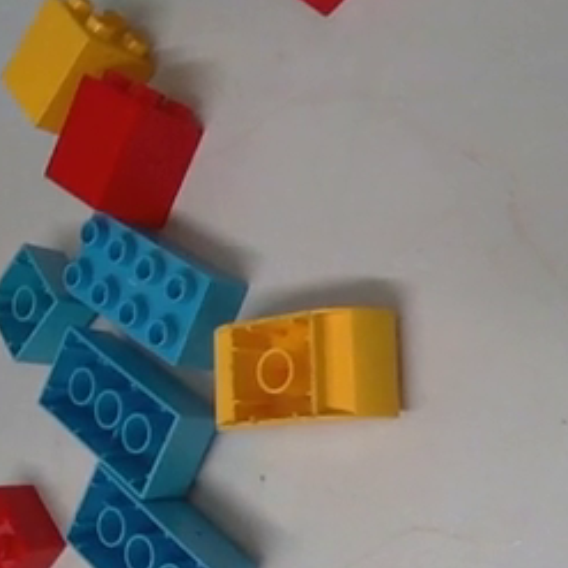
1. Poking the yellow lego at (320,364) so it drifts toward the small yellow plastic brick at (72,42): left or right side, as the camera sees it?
right
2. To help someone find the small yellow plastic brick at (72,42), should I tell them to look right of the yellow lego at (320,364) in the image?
no
